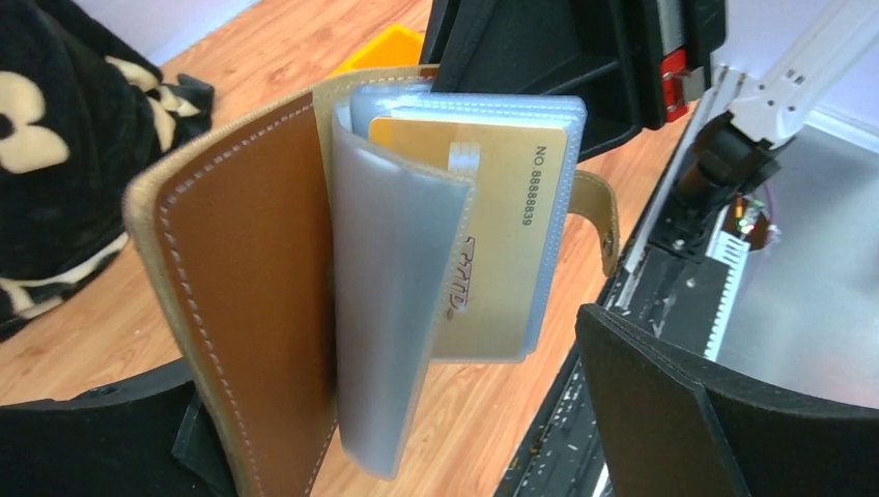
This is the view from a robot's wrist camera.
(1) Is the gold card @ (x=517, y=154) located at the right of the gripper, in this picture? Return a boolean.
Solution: True
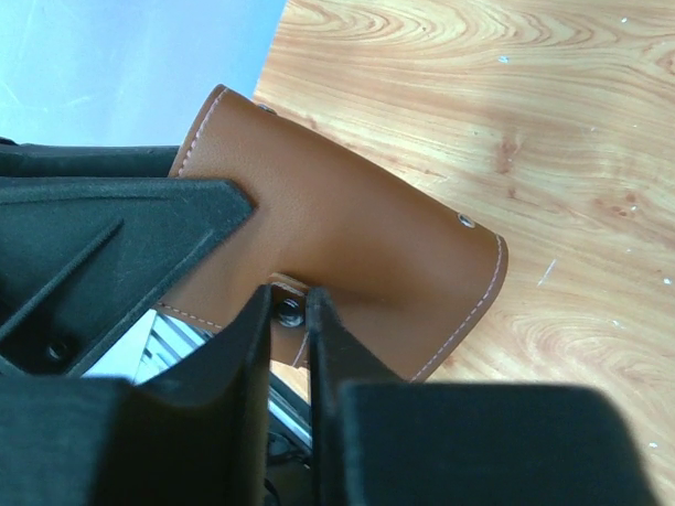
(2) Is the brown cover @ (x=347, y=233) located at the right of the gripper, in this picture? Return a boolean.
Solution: True
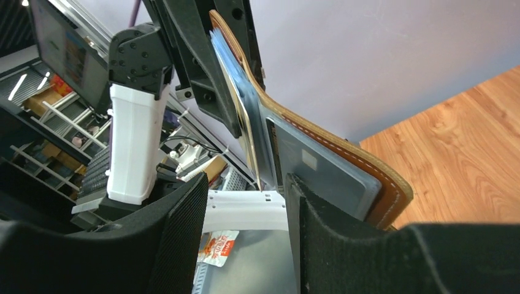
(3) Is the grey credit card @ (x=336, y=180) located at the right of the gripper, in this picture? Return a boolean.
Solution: True
